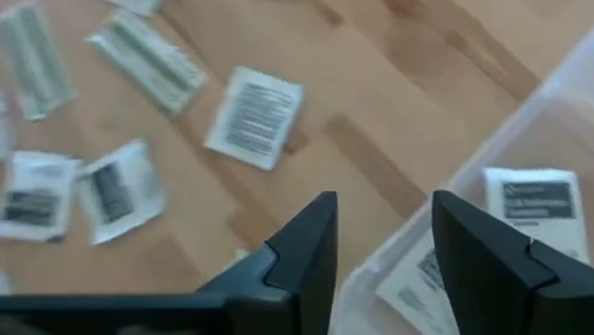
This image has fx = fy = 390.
**Question:** which direction should the gripper slide sideways so it gets farther from the thin white packet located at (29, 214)?
**Answer:** right

**Question:** Give the sideways direction in the photo in which the green strip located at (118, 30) must be moved to align with the gripper.
**Answer:** right

**Question:** If the robot picked up the green strip, which way would it have to carry it in the image to reach the thin white packet, down or up?
**Answer:** down

